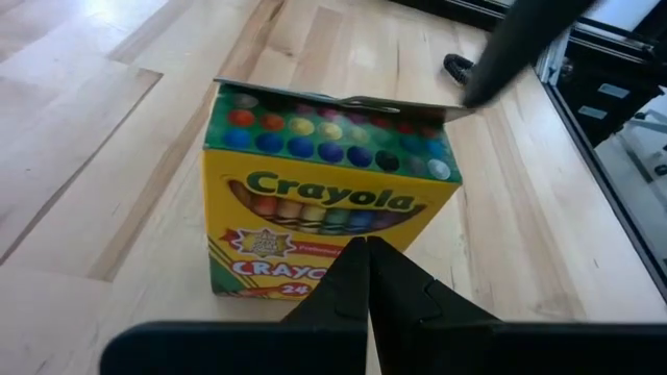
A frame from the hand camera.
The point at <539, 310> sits 189 mm from the camera.
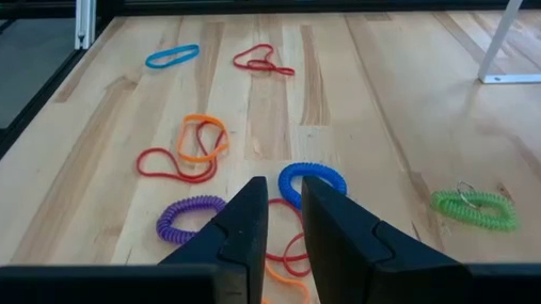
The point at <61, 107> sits 373 mm from the camera.
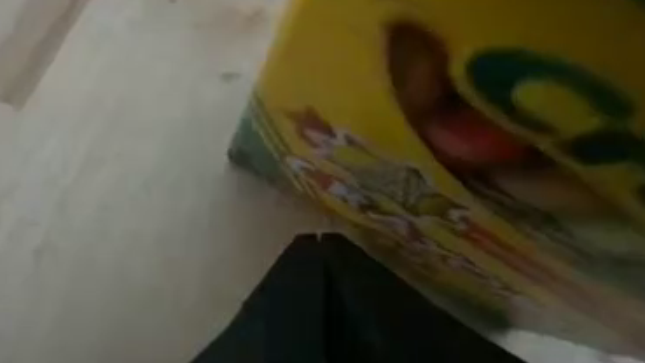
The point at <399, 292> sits 82 mm from the camera.
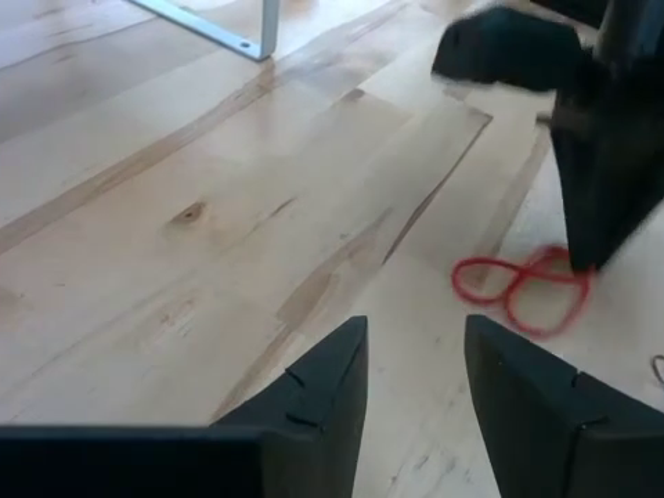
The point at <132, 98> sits 258 mm from the camera.
